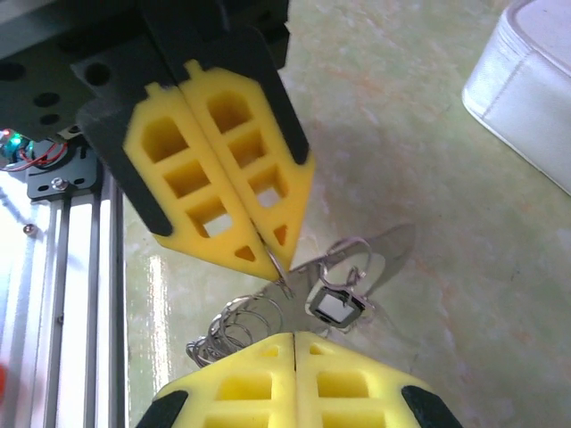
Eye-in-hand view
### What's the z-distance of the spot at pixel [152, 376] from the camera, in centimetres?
Depth: 27.1 centimetres.

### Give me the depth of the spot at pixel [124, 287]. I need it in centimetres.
The depth is 30.4 centimetres.

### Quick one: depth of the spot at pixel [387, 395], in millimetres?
Roughly 61 millimetres.

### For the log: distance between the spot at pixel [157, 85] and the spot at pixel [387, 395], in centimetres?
It's about 8.6 centimetres.

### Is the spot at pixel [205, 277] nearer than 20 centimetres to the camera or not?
No.

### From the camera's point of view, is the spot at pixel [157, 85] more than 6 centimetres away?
Yes.

